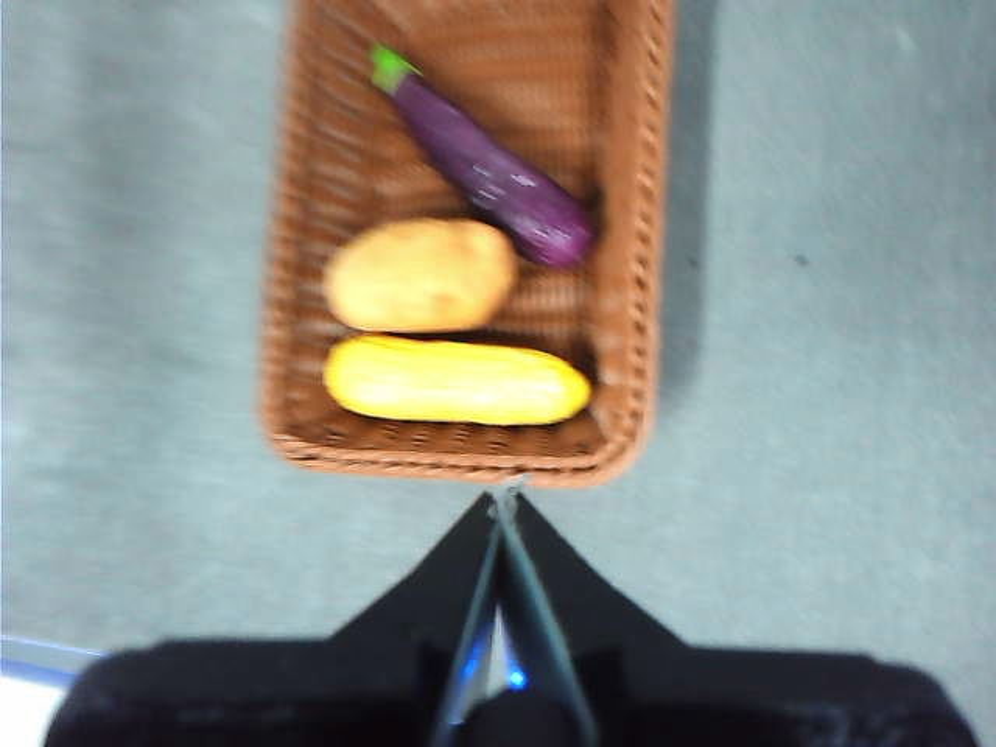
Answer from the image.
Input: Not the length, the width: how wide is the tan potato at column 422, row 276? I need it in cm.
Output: 5.3 cm
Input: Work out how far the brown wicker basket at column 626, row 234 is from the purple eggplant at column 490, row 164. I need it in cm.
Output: 7.6 cm
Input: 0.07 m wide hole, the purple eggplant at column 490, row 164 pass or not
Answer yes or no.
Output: Yes
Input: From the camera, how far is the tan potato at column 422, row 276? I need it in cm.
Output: 32.6 cm
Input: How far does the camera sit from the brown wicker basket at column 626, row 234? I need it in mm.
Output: 323 mm
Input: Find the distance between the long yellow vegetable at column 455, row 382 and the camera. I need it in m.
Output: 0.338 m
